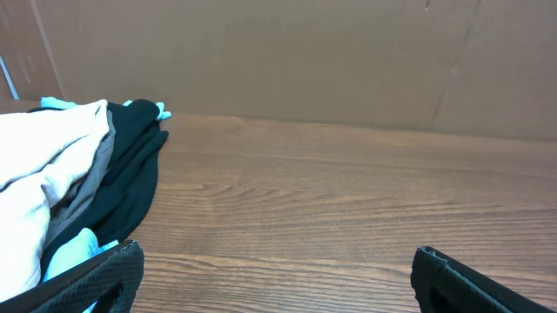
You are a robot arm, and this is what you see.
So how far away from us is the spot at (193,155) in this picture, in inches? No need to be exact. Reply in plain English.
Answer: The z-distance from the camera to the spot at (193,155) is 18 inches.
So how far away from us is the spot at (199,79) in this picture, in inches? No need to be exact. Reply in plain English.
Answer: The z-distance from the camera to the spot at (199,79) is 23 inches.
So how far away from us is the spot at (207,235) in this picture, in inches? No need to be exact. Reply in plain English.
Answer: The z-distance from the camera to the spot at (207,235) is 12 inches.
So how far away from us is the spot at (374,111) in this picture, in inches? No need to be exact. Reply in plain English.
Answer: The z-distance from the camera to the spot at (374,111) is 25 inches.
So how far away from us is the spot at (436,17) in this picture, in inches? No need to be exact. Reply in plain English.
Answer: The z-distance from the camera to the spot at (436,17) is 21 inches.
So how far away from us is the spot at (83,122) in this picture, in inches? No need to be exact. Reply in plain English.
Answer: The z-distance from the camera to the spot at (83,122) is 16 inches.
